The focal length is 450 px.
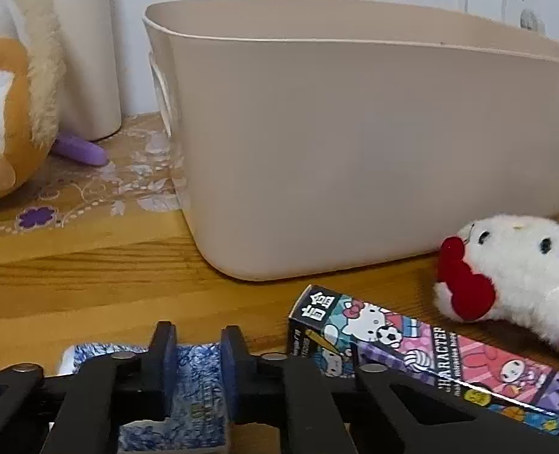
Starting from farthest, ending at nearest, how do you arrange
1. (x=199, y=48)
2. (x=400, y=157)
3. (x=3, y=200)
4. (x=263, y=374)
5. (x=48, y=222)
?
(x=3, y=200), (x=48, y=222), (x=400, y=157), (x=199, y=48), (x=263, y=374)

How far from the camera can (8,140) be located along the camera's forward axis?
8.86 inches

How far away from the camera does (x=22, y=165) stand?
24.4 centimetres

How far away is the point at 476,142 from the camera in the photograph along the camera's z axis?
7.79 inches

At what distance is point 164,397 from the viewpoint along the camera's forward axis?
93mm

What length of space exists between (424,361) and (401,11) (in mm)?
317

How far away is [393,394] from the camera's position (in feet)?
0.28

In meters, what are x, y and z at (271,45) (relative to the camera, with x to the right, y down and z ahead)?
(-0.001, -0.061, 0.145)

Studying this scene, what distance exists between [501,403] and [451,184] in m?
0.11

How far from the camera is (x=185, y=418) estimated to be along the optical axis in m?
0.11

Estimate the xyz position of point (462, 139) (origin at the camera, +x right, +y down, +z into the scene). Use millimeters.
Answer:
(86, -39, 194)

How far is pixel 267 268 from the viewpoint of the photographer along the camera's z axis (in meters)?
0.21

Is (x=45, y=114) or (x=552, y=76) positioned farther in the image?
(x=45, y=114)

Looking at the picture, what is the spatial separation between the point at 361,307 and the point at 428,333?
0.097 ft

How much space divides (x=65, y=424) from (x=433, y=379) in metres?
0.13

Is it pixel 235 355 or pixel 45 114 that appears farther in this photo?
pixel 45 114

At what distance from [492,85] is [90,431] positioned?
0.20 metres

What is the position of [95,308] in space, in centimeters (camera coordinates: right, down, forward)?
(-8.7, 3.9, 20.0)

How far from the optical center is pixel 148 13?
0.26 metres

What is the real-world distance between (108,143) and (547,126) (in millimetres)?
332

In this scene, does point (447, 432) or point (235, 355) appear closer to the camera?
point (447, 432)

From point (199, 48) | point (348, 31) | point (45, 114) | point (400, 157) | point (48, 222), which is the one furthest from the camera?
point (348, 31)

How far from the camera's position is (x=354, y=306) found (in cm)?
17.8
